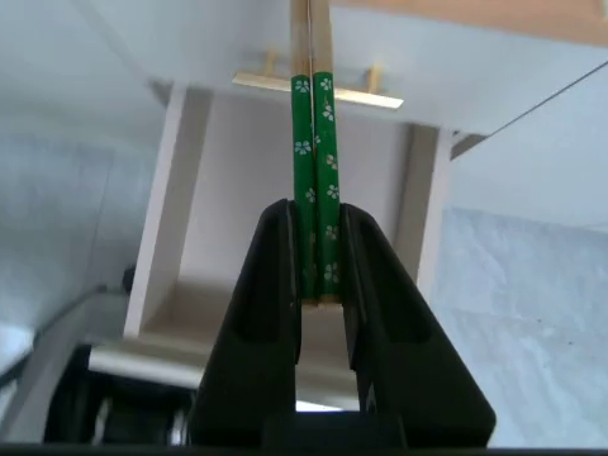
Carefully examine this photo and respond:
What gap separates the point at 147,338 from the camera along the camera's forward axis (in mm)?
509

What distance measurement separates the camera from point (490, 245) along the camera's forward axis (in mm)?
1024

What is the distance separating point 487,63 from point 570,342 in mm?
964

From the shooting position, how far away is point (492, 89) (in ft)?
1.197

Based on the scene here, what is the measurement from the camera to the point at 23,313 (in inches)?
39.64

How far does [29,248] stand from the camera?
3.292 feet

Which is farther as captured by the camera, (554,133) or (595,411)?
(595,411)

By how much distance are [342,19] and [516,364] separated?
1.013 m

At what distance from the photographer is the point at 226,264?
0.638 meters

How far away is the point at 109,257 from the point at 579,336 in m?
1.171

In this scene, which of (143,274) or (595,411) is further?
(595,411)

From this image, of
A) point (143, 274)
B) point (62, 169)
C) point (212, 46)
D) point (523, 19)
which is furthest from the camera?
point (62, 169)

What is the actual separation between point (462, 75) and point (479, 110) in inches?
3.02

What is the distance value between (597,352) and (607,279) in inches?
7.17

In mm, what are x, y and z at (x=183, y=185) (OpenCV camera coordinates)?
(-169, -59, 571)

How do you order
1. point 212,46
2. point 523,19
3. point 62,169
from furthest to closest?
point 62,169
point 212,46
point 523,19

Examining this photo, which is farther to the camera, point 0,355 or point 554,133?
point 0,355

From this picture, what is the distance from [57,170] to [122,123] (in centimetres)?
44.6

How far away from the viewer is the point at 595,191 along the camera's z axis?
0.640 metres

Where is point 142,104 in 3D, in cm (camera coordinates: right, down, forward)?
(-22.6, -17.3, 56.8)

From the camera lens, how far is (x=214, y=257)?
2.092 ft

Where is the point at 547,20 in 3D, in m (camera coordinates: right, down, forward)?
(0.151, -0.129, 0.262)

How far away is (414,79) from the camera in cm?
37.0
